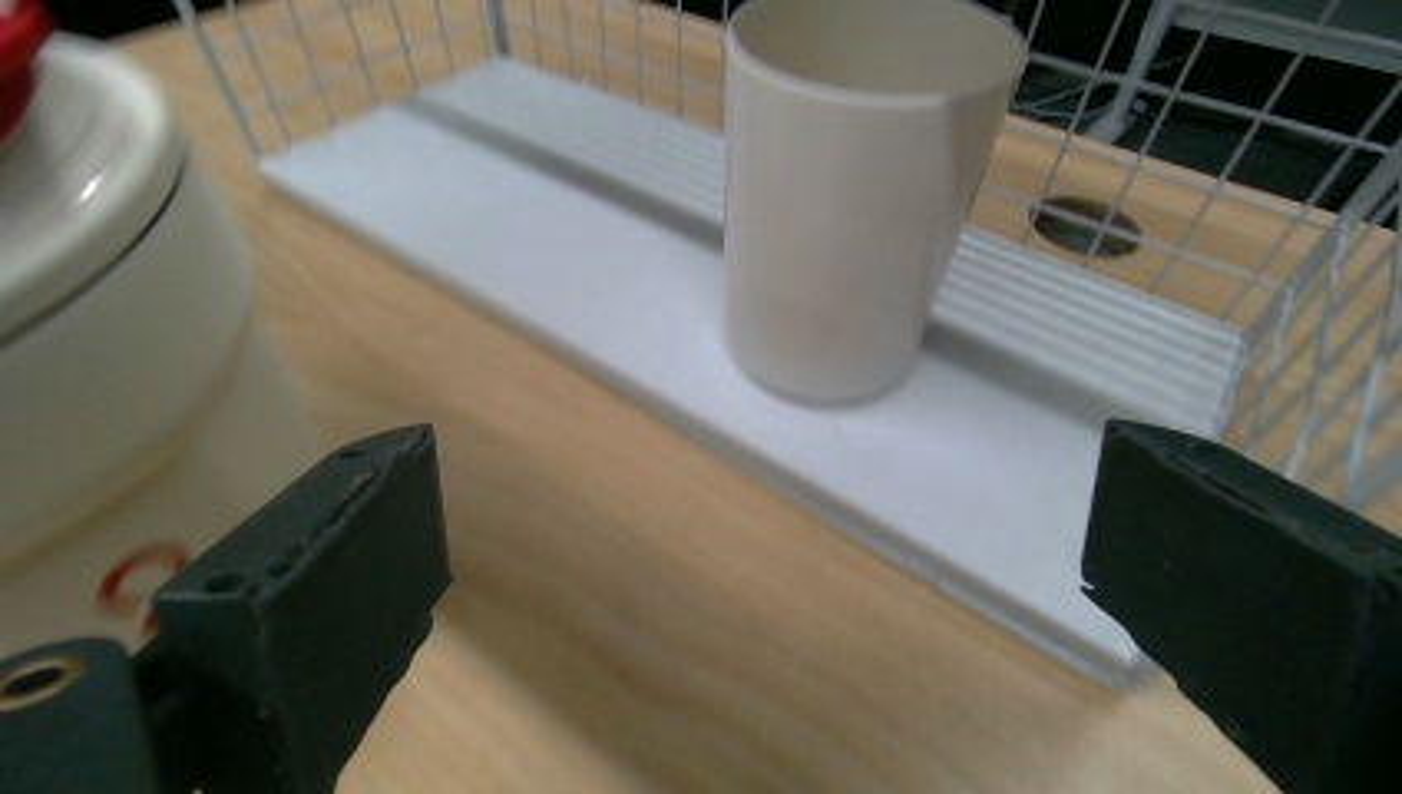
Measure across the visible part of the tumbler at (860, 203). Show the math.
True size ≈ 6.4 cm
Endpoints: (725, 203), (973, 203)
Apparent size = 973 - 725 = 248 px
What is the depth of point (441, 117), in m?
0.357
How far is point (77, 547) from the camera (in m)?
0.098
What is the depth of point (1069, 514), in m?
0.205
